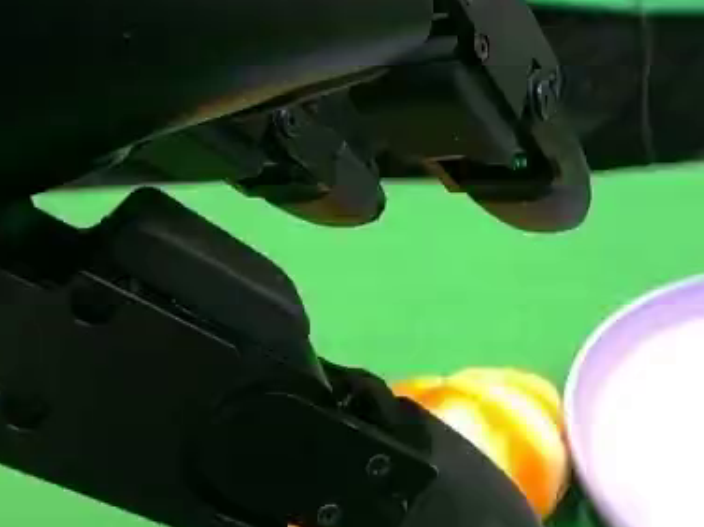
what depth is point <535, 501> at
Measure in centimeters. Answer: The camera is 20.3cm from point <535, 501>.
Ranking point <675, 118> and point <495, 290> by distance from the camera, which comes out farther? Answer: point <675, 118>
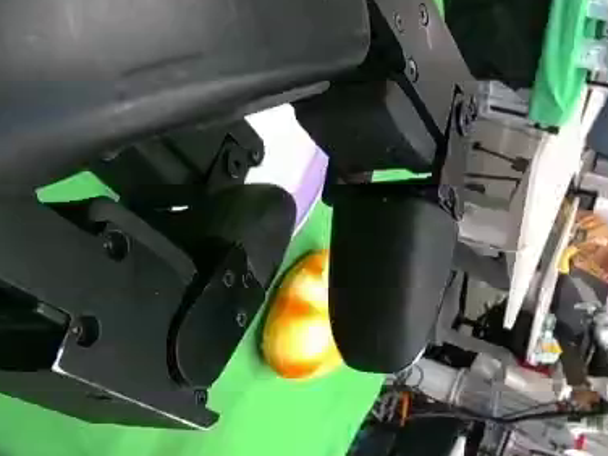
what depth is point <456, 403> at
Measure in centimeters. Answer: The camera is 275.6cm from point <456, 403>.
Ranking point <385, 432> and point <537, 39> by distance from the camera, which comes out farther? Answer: point <385, 432>
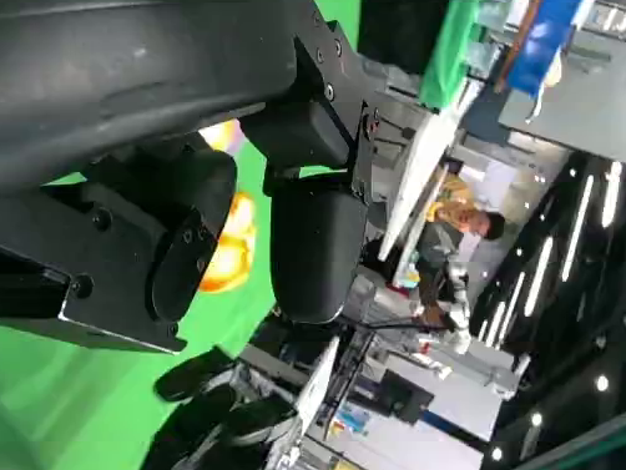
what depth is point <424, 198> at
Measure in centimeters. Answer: The camera is 251.8cm from point <424, 198>.
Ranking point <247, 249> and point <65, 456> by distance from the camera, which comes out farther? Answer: point <247, 249>
